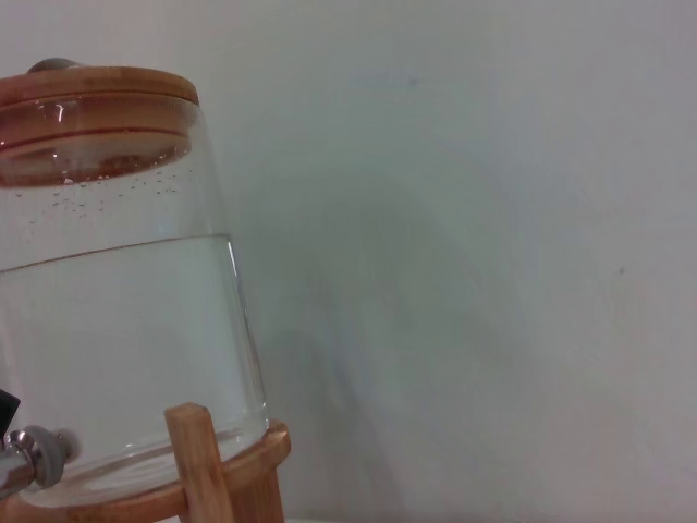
farther from lens, the spot at <652, 49> or the spot at <511, 452> = the spot at <511, 452>
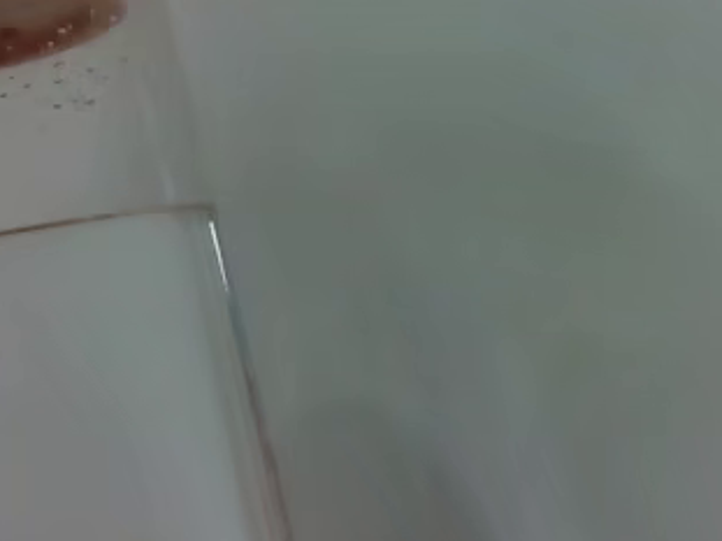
farther from lens, the spot at <416, 140> or the spot at <131, 351> = the spot at <416, 140>
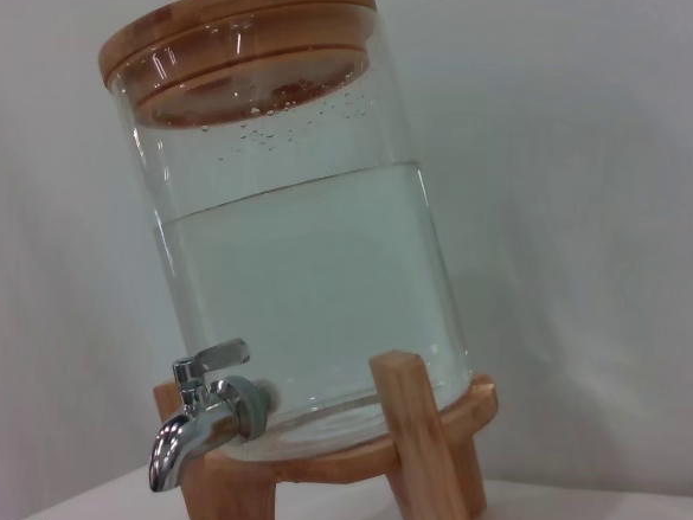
farther from lens, the spot at <277, 296> or the spot at <523, 21> = the spot at <523, 21>
